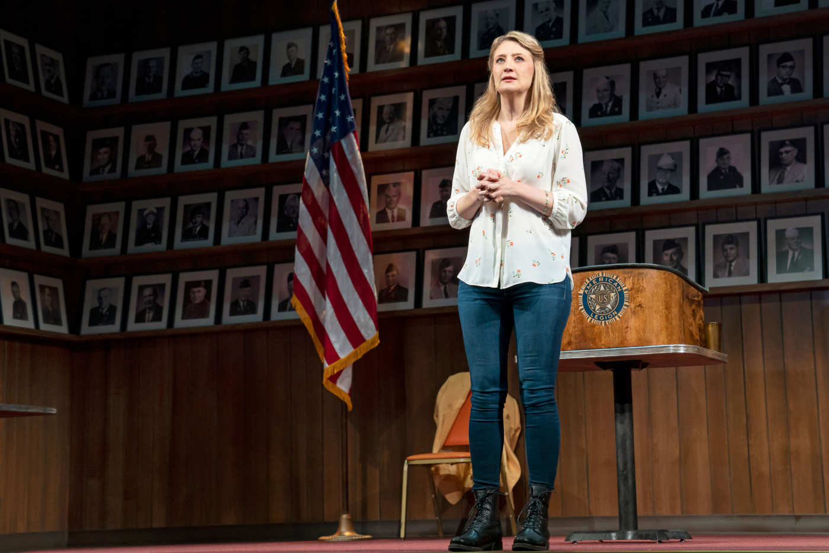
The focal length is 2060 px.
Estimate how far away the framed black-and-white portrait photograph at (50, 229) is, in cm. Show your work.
Edge pixels: (49, 199), (55, 253)
Real size ≈ 32.7 cm
Size in the image = sqrt((55 - 49)^2 + (253 - 199)^2) = 54 px
Distance from the camera = focal length * real size / size in the image = 2060 * 32.7 / 54 = 1247.4 cm
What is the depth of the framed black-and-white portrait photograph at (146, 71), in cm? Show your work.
Edge pixels: (149, 50), (149, 100)
Real size ≈ 31.3 cm
Size in the image = 100 - 50 = 50 px
Distance from the camera = focal length * real size / size in the image = 2060 * 31.3 / 50 = 1289.6 cm
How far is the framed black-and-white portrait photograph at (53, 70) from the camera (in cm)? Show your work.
Edge pixels: (36, 44), (67, 102)
Real size ≈ 40.5 cm
Size in the image = sqrt((67 - 36)^2 + (102 - 44)^2) = 66 px
Distance from the camera = focal length * real size / size in the image = 2060 * 40.5 / 66 = 1264.1 cm
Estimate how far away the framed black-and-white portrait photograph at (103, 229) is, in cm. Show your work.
Edge pixels: (103, 204), (103, 256)
Real size ≈ 32.2 cm
Size in the image = 256 - 204 = 52 px
Distance from the camera = focal length * real size / size in the image = 2060 * 32.2 / 52 = 1275.6 cm
